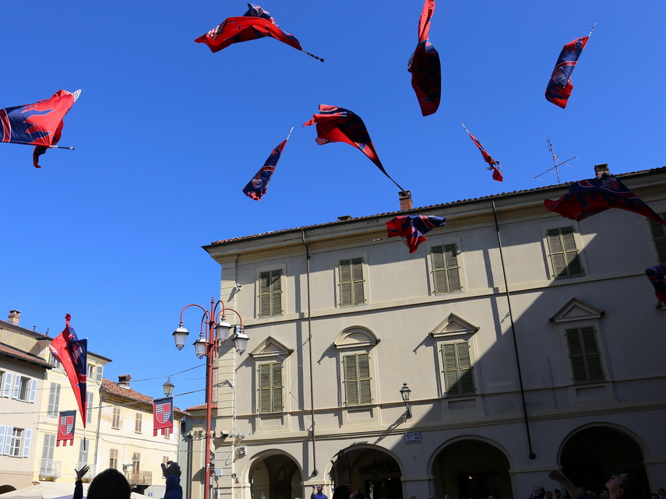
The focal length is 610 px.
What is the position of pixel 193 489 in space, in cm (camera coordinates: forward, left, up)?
(3323, 764, -1315)

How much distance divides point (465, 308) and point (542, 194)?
4.73 meters

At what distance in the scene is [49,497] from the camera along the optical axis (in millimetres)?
22108

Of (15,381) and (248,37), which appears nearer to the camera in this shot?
(248,37)

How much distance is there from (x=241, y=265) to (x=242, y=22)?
14.7 metres

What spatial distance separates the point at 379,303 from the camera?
2187 cm

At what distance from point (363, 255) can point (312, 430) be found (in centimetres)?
653

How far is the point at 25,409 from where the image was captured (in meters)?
32.6

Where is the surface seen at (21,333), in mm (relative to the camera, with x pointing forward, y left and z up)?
(35199, 18114, -4895)

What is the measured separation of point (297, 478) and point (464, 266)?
1016 centimetres

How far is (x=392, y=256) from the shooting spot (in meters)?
22.4

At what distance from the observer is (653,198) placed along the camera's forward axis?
20501 millimetres

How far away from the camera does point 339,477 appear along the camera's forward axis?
468cm

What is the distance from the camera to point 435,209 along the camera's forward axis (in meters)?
22.2

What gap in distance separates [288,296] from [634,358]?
11807mm

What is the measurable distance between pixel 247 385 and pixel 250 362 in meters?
0.86

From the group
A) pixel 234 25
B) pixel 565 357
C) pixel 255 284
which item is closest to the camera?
pixel 234 25

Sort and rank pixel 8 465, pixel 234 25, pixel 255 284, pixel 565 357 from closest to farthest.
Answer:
pixel 234 25, pixel 565 357, pixel 255 284, pixel 8 465

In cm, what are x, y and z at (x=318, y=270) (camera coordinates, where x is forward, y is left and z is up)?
(2306, 56, -80)

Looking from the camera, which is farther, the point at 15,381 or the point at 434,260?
the point at 15,381

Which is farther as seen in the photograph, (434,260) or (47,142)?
(434,260)

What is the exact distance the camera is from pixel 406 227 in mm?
17606

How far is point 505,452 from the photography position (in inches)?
749
